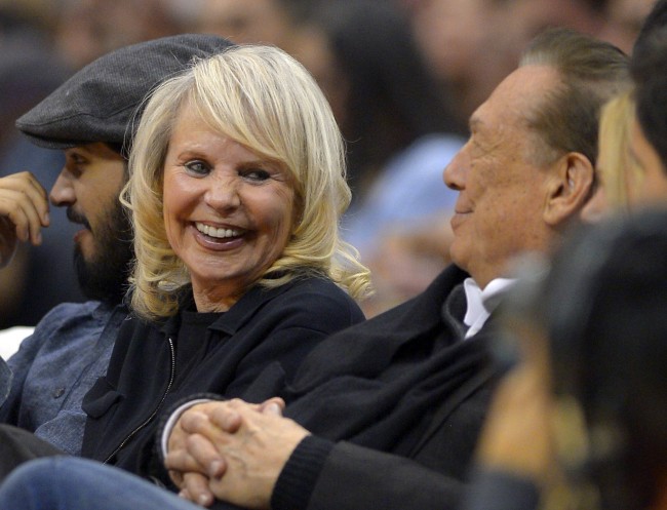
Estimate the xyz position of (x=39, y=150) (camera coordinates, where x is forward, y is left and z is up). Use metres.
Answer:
(8.96, 1.00, 0.36)

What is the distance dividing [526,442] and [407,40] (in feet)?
20.1

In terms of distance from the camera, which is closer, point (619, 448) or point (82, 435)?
point (619, 448)

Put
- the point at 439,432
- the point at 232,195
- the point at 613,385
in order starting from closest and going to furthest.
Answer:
1. the point at 613,385
2. the point at 439,432
3. the point at 232,195

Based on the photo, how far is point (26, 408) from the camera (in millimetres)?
6191

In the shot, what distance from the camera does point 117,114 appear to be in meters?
6.06

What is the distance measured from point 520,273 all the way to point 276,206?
281 centimetres

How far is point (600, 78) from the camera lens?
469cm

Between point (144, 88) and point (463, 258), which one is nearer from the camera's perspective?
point (463, 258)

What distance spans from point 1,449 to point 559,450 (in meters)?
1.95

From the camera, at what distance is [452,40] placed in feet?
30.6

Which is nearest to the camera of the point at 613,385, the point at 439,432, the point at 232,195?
the point at 613,385

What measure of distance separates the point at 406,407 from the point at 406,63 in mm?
4090

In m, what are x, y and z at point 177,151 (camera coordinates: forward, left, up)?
(5.56, 0.33, 0.22)

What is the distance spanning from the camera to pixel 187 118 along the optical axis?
5543 millimetres

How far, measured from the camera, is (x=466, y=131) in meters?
8.35

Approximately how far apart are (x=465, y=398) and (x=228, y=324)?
3.66ft

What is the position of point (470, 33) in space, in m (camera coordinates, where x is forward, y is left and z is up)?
(9.34, -0.49, 0.79)

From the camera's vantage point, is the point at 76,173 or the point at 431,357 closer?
the point at 431,357

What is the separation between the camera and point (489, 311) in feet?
15.4

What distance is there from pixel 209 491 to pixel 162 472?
466mm

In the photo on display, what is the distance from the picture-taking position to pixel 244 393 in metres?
5.03

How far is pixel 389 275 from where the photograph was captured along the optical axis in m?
7.21
